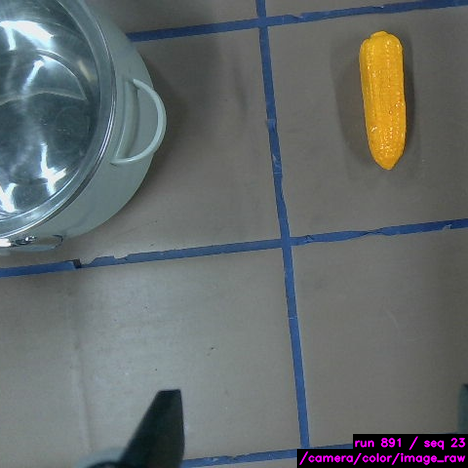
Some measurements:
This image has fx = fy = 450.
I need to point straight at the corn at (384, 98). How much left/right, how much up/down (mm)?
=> 89 millimeters to the right, 167 millimeters up
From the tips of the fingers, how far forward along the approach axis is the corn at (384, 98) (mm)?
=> about 312 millimeters
